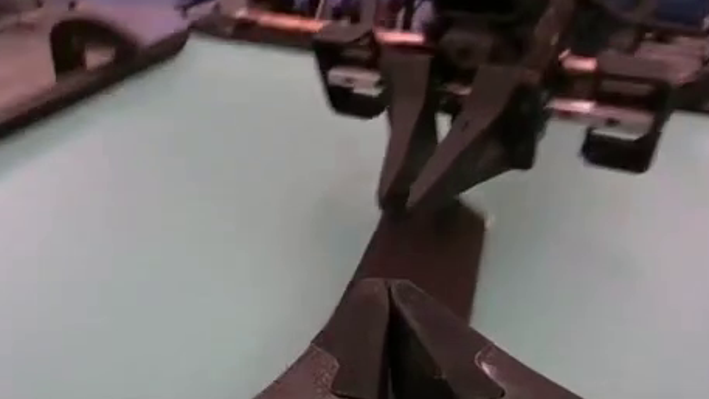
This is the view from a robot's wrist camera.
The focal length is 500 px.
For this image, determine the depth of point (103, 224). Answer in inches.
10.4
Kindly provide the distance between the towel at (435, 250) and point (326, 70). Answer in inches.
4.8
Looking from the camera, how much further away is point (326, 70) than point (612, 75) in inches?
2.4
Estimate the real-world distance between point (612, 75) and point (103, 224). Answer in inches.
10.4
camera to the towel at (435, 250) distance pls
Answer in inches.
10.1
Between point (174, 166) and point (304, 320), which is at greater depth?
point (174, 166)
Depth estimate for point (39, 227), please. Answer in inches.
10.1
If you measured straight from point (39, 227) to point (585, 298) with a ruler, what would you get in inches?
11.1
